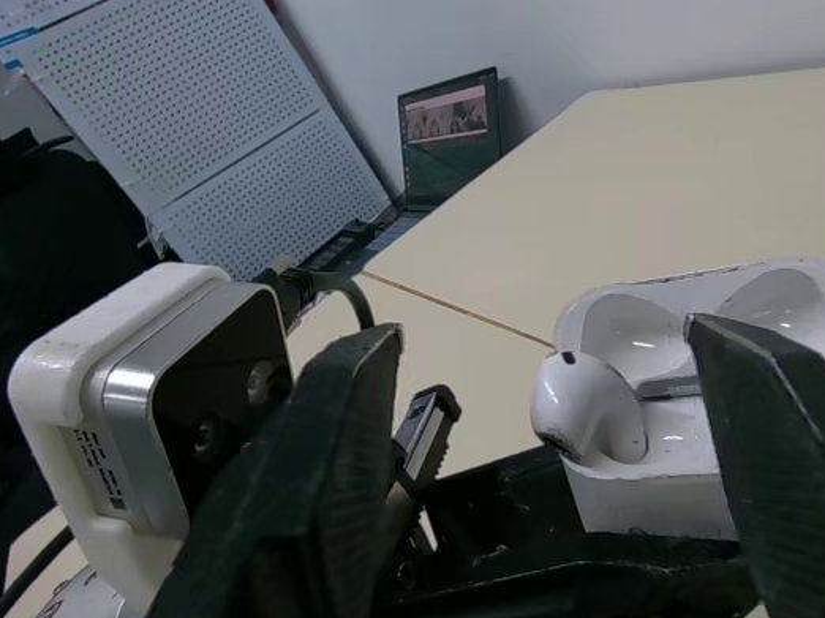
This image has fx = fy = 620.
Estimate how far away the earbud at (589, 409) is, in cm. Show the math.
Actual size ≈ 1.6 cm
Endpoints: (589, 356), (589, 454)
Size in pixels = 454 - 356 = 98 px
Distance from the camera = focal length × actual size / size in pixels = 620 × 1.6 / 98 = 10.1 cm
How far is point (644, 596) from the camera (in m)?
0.09
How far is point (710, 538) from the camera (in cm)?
9.7
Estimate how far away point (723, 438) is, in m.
0.09
